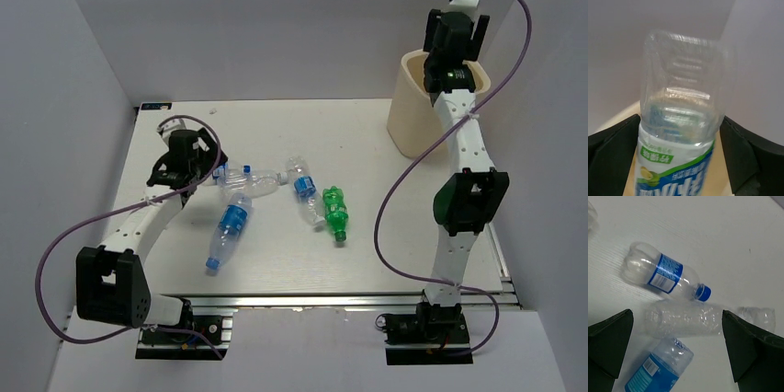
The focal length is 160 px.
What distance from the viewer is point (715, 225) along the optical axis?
1.166 ft

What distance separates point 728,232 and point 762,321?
0.692 feet

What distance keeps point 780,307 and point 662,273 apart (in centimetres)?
35.6

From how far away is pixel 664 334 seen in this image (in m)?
0.263

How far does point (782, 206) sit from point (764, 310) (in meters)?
0.312

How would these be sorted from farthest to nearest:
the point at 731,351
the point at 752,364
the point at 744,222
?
the point at 744,222 > the point at 731,351 > the point at 752,364

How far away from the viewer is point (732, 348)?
0.392 ft

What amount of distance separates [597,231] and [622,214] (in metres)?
0.052

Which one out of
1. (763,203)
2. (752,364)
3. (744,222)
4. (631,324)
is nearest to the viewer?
(752,364)

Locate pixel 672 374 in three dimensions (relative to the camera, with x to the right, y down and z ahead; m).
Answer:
(-0.020, 0.125, 0.246)

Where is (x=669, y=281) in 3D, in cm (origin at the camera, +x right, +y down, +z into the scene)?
(-2.7, -1.9, 25.1)

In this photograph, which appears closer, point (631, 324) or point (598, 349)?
point (598, 349)

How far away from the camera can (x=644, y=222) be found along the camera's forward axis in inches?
11.50

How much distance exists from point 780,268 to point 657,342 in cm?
37.6

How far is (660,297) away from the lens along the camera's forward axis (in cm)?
30.1

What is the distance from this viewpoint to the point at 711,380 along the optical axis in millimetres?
343

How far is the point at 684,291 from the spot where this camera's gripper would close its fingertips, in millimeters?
128

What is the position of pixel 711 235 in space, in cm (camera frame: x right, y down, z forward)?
(5.5, -12.7, 35.1)

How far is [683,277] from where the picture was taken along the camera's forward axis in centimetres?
26.0

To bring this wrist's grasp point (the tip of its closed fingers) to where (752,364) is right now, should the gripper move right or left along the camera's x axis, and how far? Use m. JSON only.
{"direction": "right", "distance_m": 0.043}

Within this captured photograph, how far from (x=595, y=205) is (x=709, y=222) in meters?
0.220

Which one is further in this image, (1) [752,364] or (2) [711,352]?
(2) [711,352]

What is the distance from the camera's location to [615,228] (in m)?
0.271

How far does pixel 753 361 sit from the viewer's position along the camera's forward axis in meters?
0.083

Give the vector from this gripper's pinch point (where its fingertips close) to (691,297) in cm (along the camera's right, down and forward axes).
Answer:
(1.8, -1.2, 14.6)

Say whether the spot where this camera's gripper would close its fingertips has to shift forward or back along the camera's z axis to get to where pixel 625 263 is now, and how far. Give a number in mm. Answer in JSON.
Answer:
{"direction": "forward", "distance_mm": 93}

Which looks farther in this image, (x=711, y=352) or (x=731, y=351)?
(x=711, y=352)
